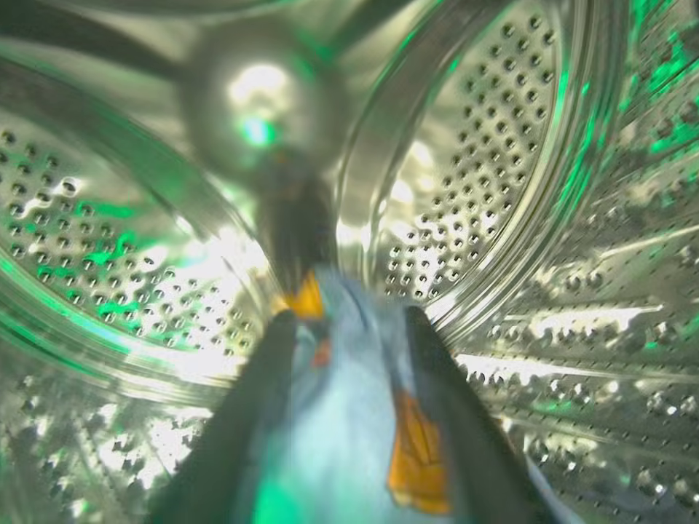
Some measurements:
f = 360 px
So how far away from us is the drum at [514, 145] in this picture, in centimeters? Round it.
Close to 29 centimetres.
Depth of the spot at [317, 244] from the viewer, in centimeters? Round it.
It's about 29 centimetres away.
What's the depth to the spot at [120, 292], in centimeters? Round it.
32 centimetres or so.
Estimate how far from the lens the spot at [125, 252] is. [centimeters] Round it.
Its depth is about 30 centimetres.
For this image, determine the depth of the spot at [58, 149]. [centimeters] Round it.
Maybe 26 centimetres.
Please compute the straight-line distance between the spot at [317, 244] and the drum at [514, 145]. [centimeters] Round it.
It's about 18 centimetres.
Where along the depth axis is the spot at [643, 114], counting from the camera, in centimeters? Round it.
Roughly 23 centimetres from the viewpoint.
